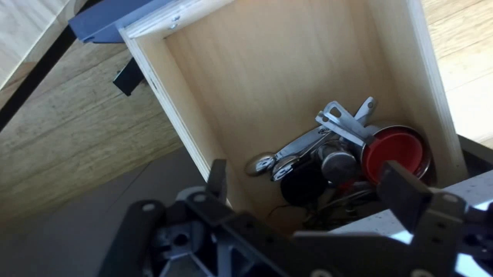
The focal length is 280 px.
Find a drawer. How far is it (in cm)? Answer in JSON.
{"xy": [246, 65], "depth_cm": 36.1}
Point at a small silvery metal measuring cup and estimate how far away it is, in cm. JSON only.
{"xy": [339, 164], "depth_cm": 36.6}
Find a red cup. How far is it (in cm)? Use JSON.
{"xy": [396, 148], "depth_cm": 34.9}
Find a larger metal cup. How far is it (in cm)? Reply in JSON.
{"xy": [426, 163], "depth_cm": 34.8}
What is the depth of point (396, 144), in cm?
34.7
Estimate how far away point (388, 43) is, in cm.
32.7
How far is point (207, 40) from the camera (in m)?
0.353
